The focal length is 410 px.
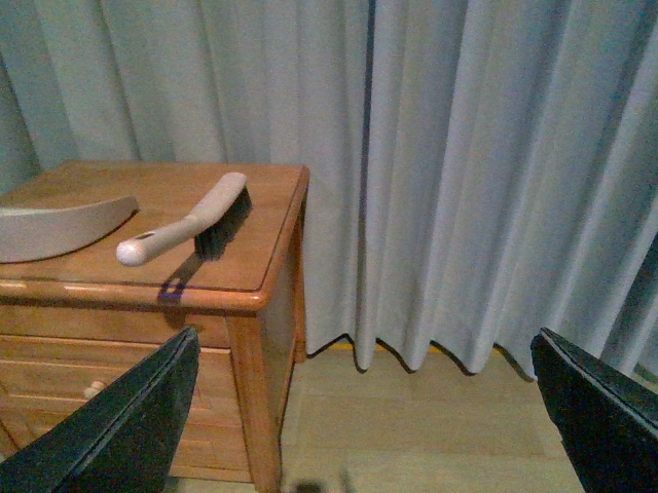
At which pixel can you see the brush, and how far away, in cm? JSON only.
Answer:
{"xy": [180, 227], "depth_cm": 40.9}

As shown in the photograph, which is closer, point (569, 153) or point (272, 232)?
point (272, 232)

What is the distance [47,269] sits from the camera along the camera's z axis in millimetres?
470

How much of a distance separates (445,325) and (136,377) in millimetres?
1003

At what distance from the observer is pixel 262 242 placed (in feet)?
1.718

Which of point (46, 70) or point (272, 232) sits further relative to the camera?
point (46, 70)

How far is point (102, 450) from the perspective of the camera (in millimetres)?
65

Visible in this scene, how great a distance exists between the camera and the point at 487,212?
81.9cm

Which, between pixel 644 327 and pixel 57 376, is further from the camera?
pixel 644 327

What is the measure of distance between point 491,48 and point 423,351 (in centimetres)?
64.0

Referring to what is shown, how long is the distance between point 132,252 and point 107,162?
0.538 m

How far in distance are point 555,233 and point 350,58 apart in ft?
1.767

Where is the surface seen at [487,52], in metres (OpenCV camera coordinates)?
(0.248, -0.310, 0.633)

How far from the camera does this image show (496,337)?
0.956 metres

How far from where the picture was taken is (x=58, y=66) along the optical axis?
0.684m

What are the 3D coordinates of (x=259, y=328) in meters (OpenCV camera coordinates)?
(-0.081, 0.090, 0.482)

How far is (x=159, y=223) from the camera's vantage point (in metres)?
0.563

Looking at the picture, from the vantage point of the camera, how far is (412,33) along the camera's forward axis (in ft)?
2.109
